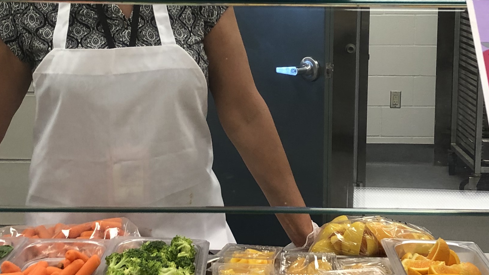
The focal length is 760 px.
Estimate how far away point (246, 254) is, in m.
1.336
